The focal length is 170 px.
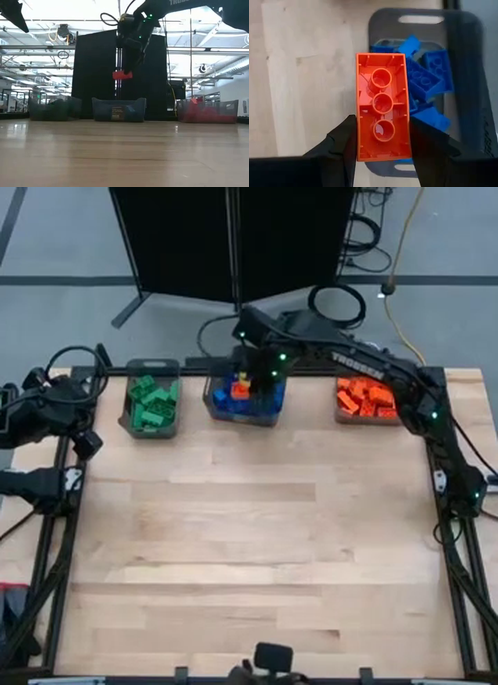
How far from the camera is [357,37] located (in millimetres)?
279

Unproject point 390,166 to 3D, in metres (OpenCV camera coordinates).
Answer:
(0.021, 0.090, 0.207)

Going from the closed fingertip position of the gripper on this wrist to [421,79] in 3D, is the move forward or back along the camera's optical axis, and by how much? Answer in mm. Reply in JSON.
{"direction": "forward", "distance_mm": 124}

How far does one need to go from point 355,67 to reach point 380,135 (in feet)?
0.63

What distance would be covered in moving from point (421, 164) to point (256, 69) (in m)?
0.29

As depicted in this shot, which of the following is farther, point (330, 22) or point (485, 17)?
point (485, 17)

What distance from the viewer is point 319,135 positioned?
0.884ft

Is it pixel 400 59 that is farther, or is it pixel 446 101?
pixel 446 101

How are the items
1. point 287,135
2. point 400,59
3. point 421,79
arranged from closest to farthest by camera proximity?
point 400,59
point 421,79
point 287,135

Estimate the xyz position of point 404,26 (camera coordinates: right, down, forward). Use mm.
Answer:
(43, -94, 239)

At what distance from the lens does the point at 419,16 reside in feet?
0.71

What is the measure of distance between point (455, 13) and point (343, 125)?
19.8cm

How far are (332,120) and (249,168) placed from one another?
24.2 cm

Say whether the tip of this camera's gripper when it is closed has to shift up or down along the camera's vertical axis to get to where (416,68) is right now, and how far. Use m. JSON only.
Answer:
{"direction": "up", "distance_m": 0.056}

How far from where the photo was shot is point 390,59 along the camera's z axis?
0.360ft

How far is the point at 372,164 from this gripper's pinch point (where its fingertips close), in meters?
0.10

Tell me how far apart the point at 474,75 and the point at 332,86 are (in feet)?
0.67

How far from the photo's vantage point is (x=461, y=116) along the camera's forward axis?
0.25 m

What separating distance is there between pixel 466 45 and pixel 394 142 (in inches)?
7.51

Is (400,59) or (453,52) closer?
(400,59)

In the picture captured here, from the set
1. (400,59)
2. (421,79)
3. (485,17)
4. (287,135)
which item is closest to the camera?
(400,59)

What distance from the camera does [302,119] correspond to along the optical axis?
26.9 centimetres

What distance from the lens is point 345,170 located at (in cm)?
6.4

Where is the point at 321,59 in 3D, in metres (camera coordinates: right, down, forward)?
(-0.086, -0.057, 0.274)

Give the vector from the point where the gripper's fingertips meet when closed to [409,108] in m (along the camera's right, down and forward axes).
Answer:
(0.040, 0.002, 0.119)

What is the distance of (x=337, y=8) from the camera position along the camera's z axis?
0.916 feet

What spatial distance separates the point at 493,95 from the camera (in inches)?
44.88
